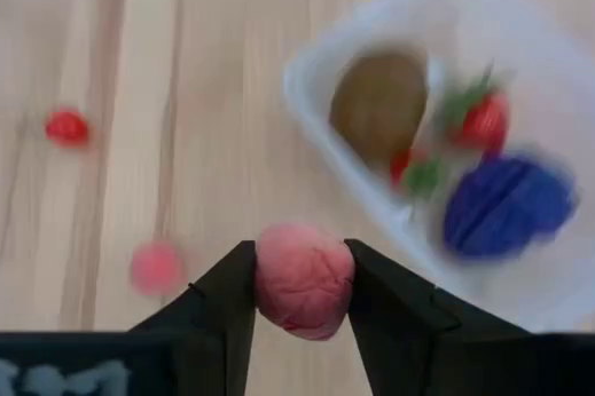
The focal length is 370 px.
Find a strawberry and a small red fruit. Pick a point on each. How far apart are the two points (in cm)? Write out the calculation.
Strawberry: at (476, 109), depth ≈ 19.7 cm
Small red fruit: at (67, 128), depth ≈ 24.9 cm
Difference across the image ≈ 24.6 cm
Depth difference = 24.9 − 19.7 = 5.2 cm
Distance = √(difference across the image² + depth difference²) = √(24.6² + 5.2²) = 25.1 cm
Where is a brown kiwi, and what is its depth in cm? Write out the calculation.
Position in the image: (380, 99)
Opposite edges: (359, 155), (399, 49)
Size in pixels = √((399 − 359)² + (155 − 49)²) = 113 px
Actual size ≈ 5.9 cm
Distance = focal length × actual size ÷ size in pixels = 370 × 5.9 ÷ 113 = 19.3 cm
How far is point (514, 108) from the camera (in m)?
0.223
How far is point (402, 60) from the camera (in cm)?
19.2
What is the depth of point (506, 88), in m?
0.226
